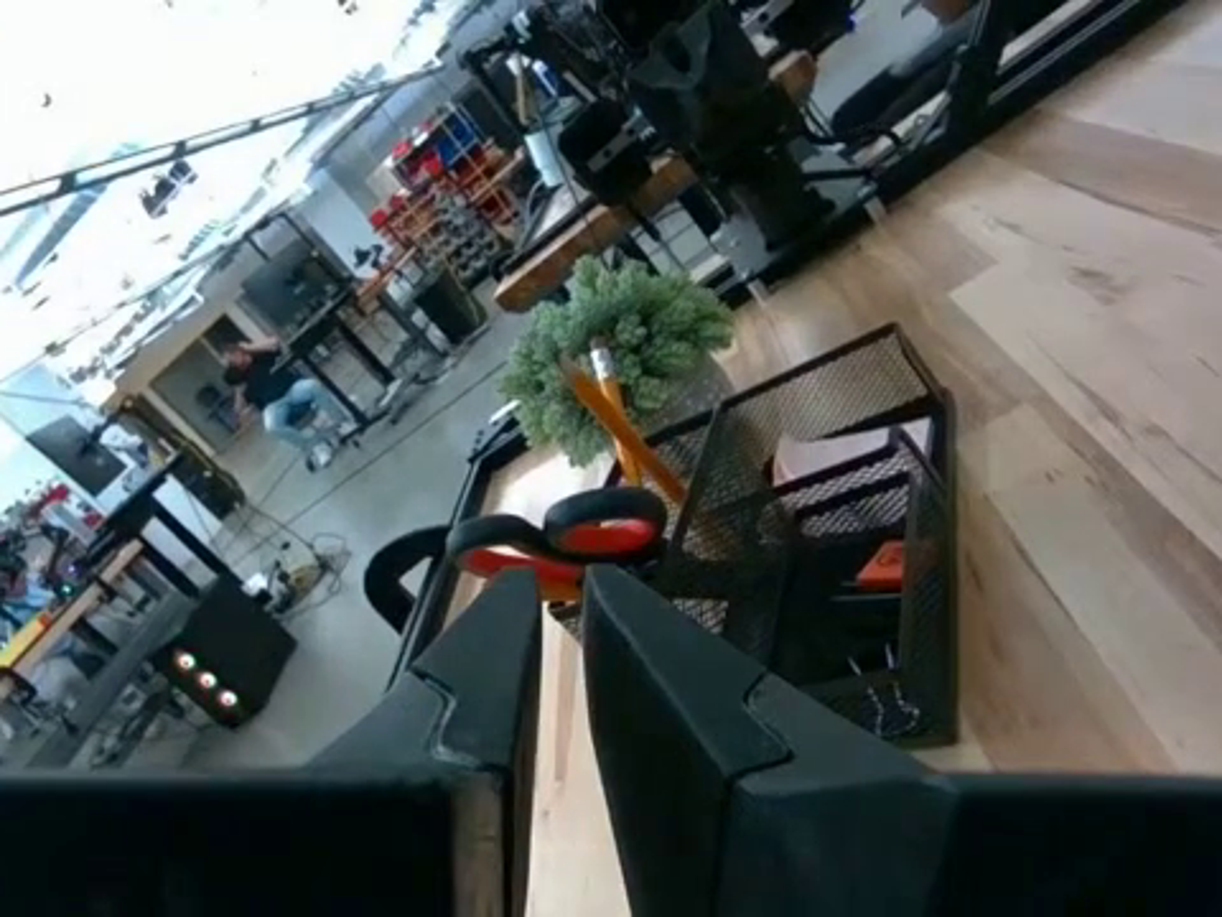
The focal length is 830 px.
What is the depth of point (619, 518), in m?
0.254
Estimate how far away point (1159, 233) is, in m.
0.404
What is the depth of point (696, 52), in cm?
53.6
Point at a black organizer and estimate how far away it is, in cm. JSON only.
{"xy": [775, 546], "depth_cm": 36.4}
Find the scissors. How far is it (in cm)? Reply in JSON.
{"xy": [604, 523], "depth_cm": 25.5}
